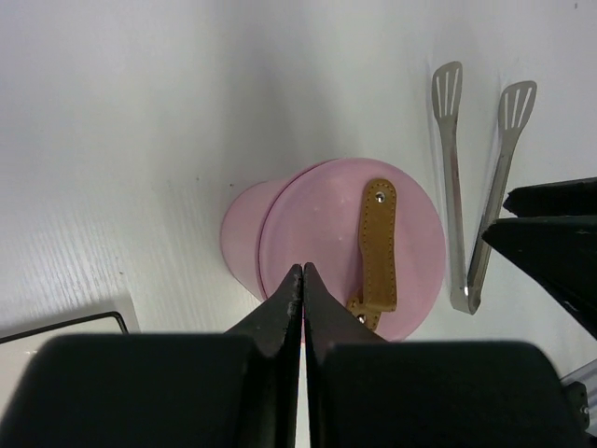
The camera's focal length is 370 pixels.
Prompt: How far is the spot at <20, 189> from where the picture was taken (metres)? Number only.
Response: 0.265

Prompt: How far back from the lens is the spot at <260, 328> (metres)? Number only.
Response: 0.082

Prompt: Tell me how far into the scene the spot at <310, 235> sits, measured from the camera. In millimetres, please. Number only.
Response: 179

